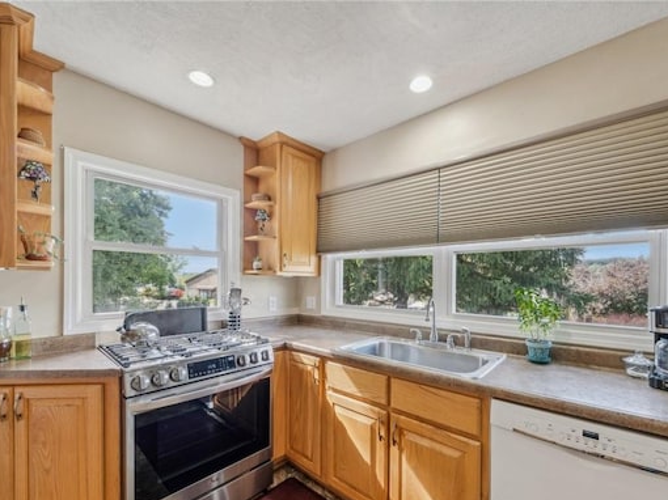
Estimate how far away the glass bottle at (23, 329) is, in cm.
162.9
